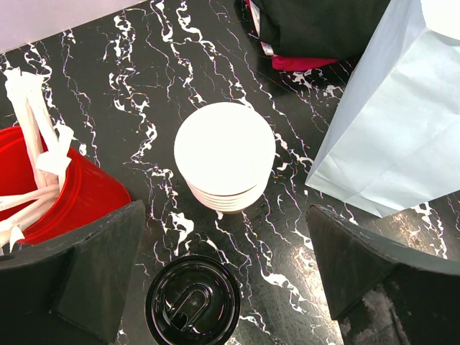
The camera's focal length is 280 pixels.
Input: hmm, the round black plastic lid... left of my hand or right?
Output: To grasp the round black plastic lid, the jaws have to slide left.
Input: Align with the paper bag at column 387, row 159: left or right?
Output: To reach the paper bag, the hand has to go right.
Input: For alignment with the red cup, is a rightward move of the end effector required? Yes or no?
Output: no
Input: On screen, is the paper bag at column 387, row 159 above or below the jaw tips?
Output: In the picture, the paper bag at column 387, row 159 is above the jaw tips.
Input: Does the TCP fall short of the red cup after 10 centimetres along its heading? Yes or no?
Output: no
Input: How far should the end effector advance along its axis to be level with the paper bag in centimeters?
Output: Measured along the approach axis, the fingertips are short of the paper bag by 9.1 centimetres.
